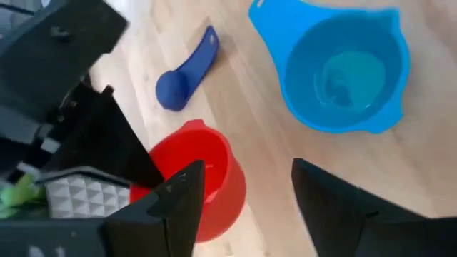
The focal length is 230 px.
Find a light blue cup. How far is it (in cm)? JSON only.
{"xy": [338, 47], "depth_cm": 15.5}
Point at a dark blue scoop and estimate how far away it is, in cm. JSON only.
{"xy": [178, 82], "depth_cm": 28.1}
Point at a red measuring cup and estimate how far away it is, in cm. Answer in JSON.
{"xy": [196, 143], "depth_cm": 17.4}
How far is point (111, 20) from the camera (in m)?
0.086
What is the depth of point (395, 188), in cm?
15.0
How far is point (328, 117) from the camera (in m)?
0.157
